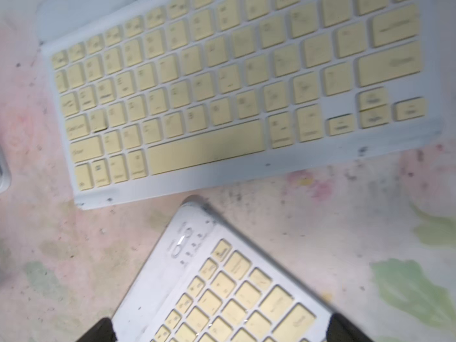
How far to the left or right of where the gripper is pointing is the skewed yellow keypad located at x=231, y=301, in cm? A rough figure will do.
1 cm to the right

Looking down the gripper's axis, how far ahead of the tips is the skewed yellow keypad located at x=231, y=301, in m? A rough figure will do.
0.05 m

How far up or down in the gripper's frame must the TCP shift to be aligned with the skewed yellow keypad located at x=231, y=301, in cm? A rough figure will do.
5 cm down

